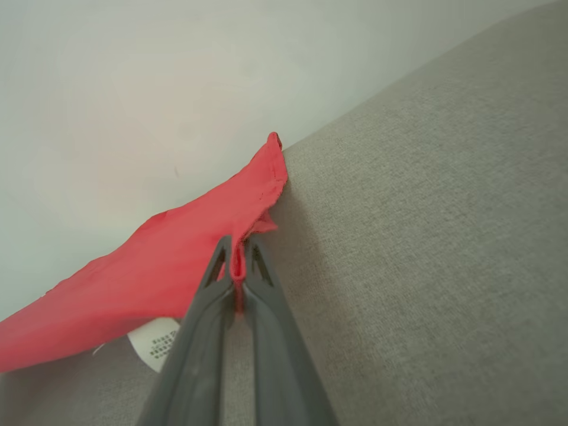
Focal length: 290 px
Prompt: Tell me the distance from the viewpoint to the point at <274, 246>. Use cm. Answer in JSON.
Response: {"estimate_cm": 22.4}

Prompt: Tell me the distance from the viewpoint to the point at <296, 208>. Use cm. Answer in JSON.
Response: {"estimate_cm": 24.3}

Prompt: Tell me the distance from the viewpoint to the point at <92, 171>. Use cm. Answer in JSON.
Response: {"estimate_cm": 45.3}

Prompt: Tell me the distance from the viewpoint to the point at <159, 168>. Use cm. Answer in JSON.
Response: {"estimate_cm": 47.3}

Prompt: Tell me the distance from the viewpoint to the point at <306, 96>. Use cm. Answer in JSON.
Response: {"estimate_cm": 45.5}

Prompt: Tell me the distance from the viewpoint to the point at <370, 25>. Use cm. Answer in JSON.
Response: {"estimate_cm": 41.9}

